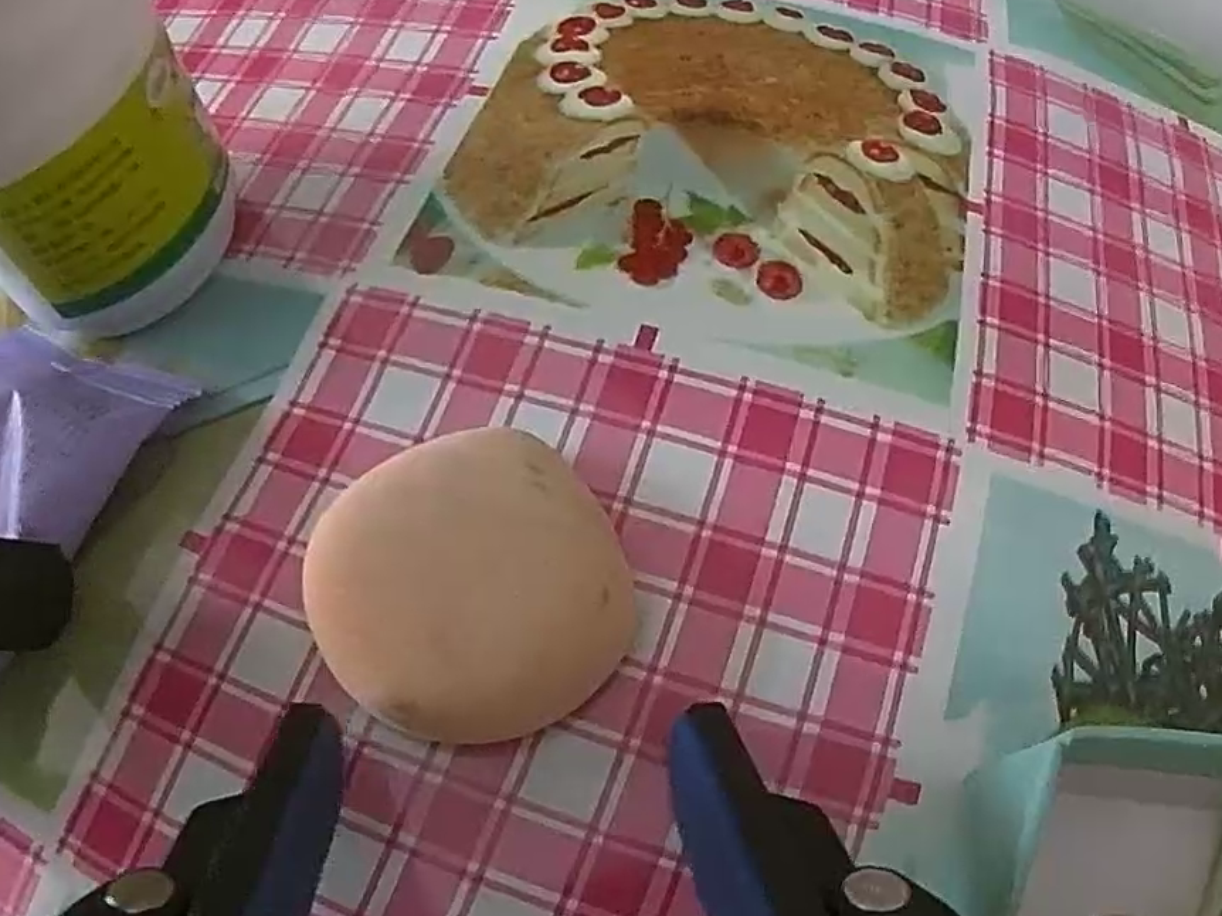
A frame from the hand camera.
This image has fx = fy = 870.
The true width of the tan bun-shaped soft ball at column 469, row 607 is 4.7 cm.
The 3D distance between the tan bun-shaped soft ball at column 469, row 607 and the white bottle at column 29, row 95 comes to 11.1 cm.
